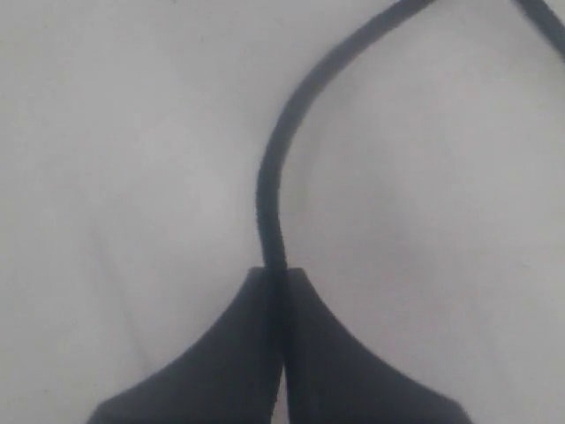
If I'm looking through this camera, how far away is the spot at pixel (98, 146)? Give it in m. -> 0.180m
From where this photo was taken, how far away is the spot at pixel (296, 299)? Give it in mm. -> 96mm
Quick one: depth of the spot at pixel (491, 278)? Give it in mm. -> 167mm
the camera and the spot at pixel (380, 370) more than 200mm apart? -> no
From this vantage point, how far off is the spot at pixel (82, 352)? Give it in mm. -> 177mm
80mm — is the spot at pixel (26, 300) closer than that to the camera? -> no
